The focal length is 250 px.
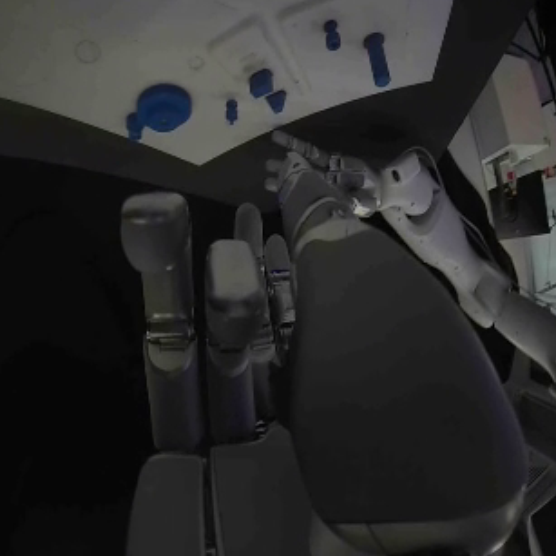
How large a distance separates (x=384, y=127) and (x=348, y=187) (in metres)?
0.130

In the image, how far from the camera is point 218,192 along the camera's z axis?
0.557m

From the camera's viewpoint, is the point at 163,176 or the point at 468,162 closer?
the point at 163,176

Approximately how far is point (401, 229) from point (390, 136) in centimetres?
15.4

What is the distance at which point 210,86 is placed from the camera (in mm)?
234

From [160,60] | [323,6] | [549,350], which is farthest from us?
[549,350]

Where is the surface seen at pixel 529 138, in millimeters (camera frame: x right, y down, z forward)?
(1559, -741, 880)

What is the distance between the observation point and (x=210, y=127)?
31.0 centimetres

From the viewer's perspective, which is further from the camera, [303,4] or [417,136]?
[417,136]

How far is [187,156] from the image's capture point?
1.198 feet

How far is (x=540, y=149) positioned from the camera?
0.907 metres

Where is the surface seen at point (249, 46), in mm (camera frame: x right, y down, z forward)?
(-35, -166, 185)

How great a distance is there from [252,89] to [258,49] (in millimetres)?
36

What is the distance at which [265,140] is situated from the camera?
14.75 inches

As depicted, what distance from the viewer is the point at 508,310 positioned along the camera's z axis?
36.3cm

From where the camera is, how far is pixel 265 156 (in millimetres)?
432

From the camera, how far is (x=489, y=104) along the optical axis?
1004 millimetres

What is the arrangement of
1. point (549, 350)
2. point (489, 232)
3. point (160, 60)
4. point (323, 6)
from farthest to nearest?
1. point (489, 232)
2. point (549, 350)
3. point (160, 60)
4. point (323, 6)

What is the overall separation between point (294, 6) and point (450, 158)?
4.679ft

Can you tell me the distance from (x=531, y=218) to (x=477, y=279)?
1.329m

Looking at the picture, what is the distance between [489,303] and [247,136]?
0.565 m

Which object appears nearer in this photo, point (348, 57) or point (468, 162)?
point (348, 57)

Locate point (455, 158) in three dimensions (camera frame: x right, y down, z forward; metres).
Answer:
(1.121, -0.637, 1.209)
